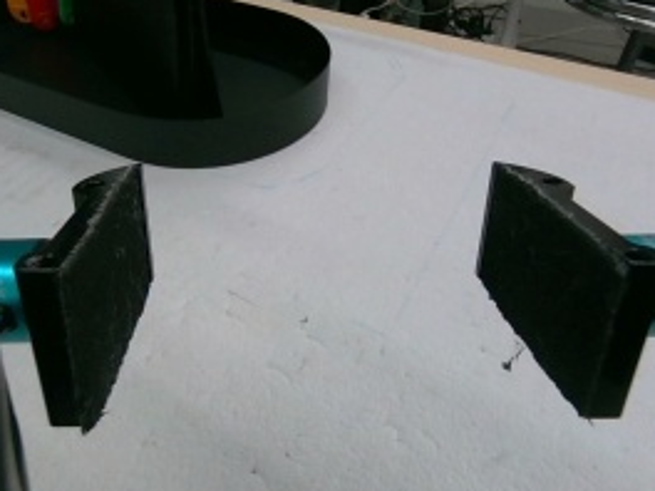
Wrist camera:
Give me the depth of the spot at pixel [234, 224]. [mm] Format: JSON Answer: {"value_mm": 253}
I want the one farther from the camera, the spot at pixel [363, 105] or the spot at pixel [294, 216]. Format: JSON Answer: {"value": "spot at pixel [363, 105]"}
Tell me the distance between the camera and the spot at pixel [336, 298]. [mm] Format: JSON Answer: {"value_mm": 224}
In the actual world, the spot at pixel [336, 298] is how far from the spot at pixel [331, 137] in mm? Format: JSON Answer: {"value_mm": 119}
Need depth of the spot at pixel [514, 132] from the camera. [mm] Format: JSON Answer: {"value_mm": 322}
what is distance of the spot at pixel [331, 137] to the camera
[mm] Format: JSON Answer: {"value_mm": 309}
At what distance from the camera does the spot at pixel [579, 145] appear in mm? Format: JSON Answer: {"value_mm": 316}
